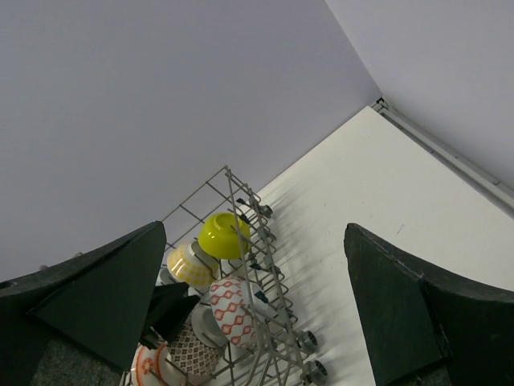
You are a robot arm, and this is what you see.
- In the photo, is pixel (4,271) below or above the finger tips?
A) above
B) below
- B
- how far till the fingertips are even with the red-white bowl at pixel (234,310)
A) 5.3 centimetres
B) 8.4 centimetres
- B
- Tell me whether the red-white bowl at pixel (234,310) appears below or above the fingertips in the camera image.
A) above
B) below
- B
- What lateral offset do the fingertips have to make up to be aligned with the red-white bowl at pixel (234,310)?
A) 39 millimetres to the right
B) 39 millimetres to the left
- B
